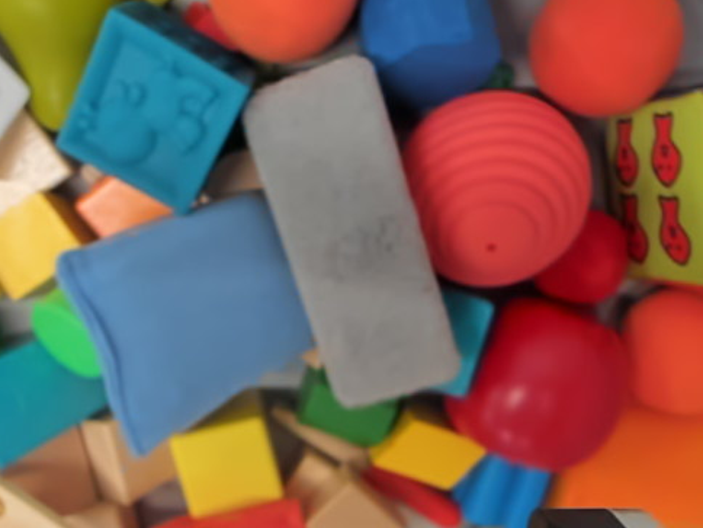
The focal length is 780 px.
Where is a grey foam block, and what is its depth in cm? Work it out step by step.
Pixel: (318, 127)
Endpoints: (301, 74), (401, 395)
Size in the image = √((401 − 301)² + (395 − 74)²) = 336 px
Actual size ≈ 12.1 cm
Depth = focal length × actual size ÷ size in the image = 780 × 12.1 ÷ 336 = 28.1 cm
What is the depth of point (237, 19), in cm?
28.2
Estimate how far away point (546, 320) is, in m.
0.311
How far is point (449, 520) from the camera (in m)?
0.374
